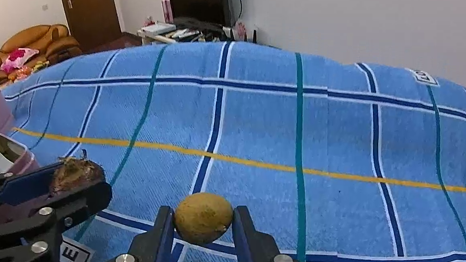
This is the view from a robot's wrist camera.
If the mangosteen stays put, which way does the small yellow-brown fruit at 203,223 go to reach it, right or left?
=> Left
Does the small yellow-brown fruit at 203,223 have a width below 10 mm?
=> No
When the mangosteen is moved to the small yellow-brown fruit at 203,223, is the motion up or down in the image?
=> Down
